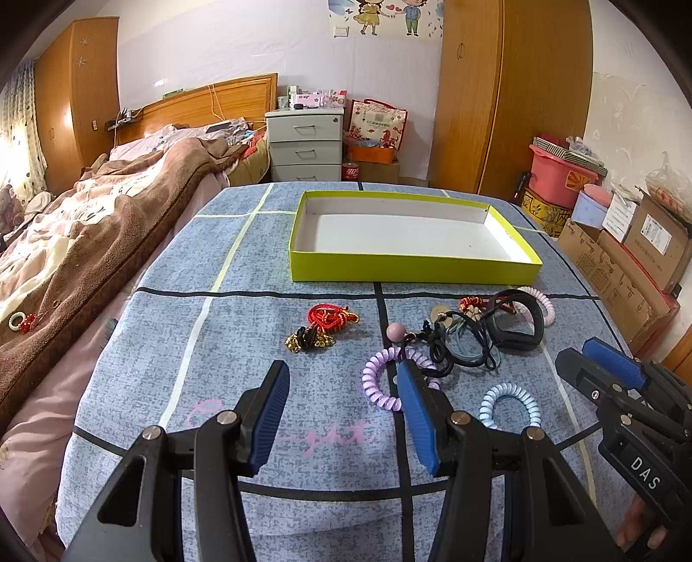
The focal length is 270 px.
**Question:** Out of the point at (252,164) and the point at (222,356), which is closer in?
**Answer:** the point at (222,356)

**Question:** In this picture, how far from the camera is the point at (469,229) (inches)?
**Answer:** around 13.3in

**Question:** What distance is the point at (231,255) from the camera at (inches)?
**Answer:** around 10.9in

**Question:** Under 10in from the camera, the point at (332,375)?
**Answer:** yes

